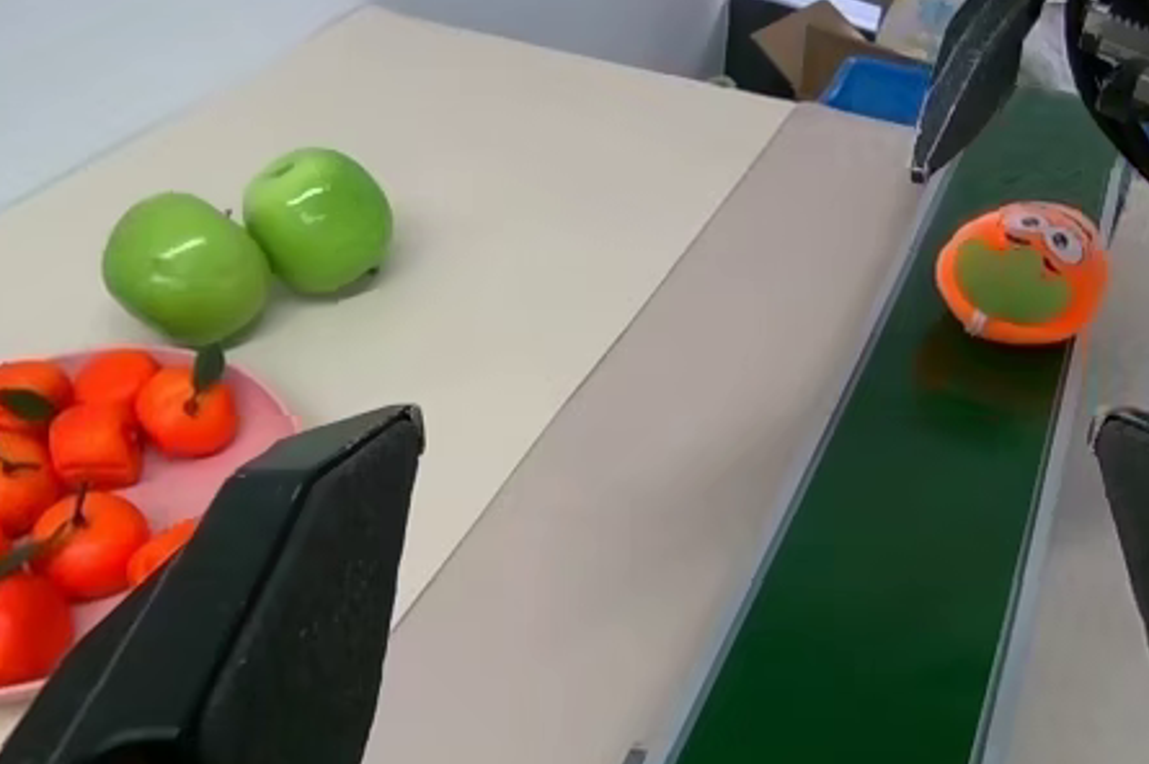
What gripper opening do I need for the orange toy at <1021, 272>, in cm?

about 6.6 cm

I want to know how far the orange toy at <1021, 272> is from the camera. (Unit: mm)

about 403 mm

